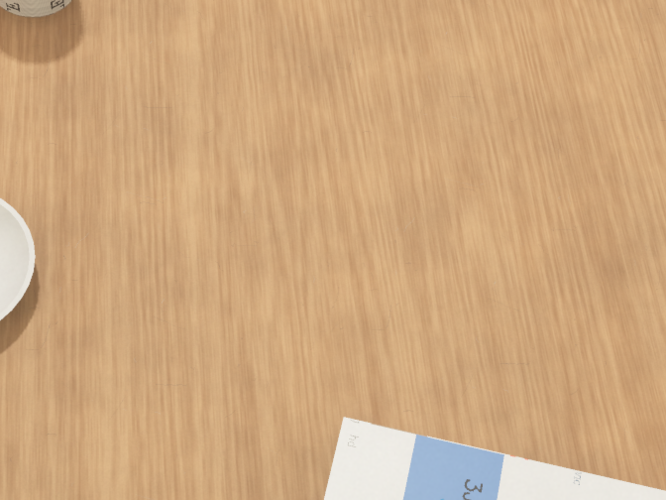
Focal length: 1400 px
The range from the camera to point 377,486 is 70 centimetres.
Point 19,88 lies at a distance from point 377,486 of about 33 centimetres.
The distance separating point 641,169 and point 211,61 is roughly 27 centimetres.
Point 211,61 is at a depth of 86 centimetres.
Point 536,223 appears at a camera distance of 81 centimetres.
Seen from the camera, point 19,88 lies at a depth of 84 centimetres.
